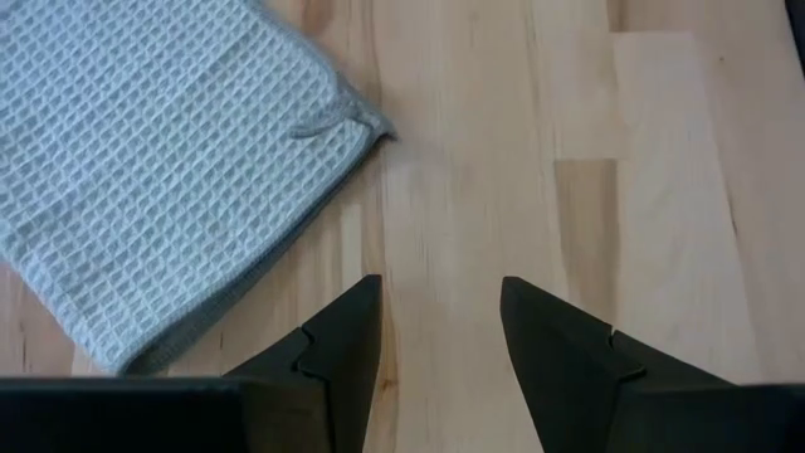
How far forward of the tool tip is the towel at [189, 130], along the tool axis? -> 11.3 centimeters or so.
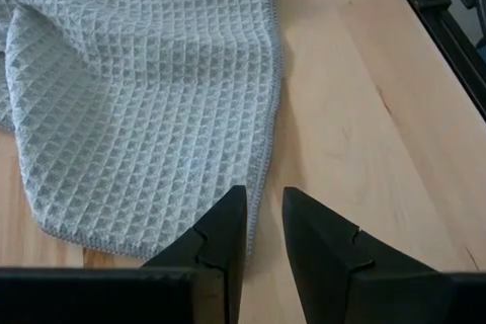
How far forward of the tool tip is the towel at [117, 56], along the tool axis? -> 10.8 centimeters or so.
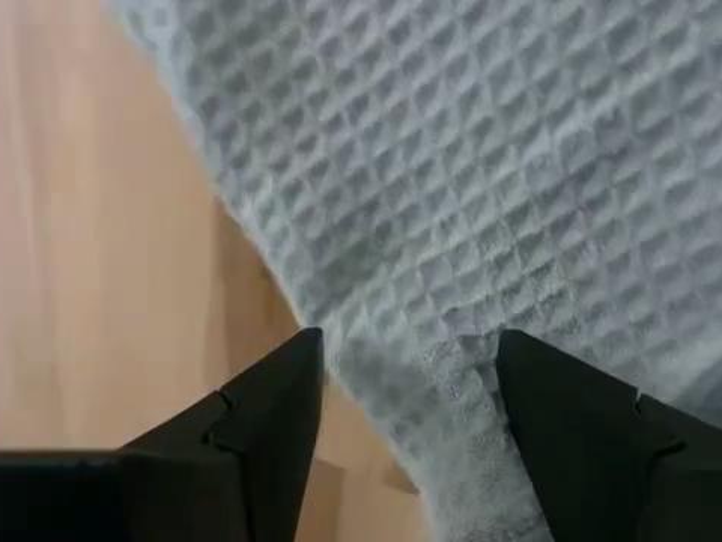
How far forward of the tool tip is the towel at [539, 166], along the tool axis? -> 1.3 centimeters or so.
